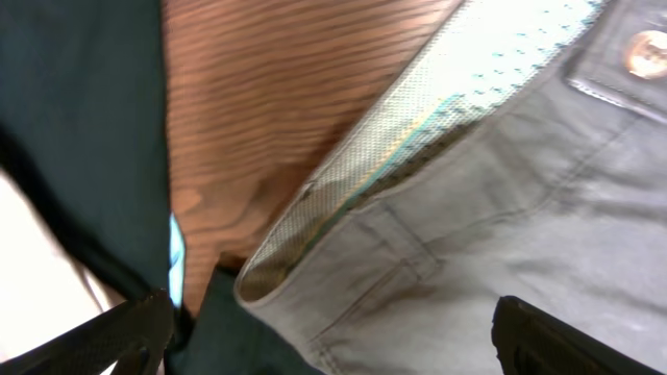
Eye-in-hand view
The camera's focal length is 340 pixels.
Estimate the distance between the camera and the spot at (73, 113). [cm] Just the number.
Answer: 16.5
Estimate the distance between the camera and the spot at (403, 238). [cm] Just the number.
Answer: 17.5
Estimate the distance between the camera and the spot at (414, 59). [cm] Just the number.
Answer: 14.2
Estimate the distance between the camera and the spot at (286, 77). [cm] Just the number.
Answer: 15.4
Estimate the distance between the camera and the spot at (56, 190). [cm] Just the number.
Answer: 18.1
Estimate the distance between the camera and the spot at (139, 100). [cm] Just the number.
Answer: 16.3
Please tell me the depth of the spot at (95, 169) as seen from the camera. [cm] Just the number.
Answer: 17.7
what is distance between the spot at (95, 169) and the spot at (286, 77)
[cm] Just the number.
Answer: 11.4
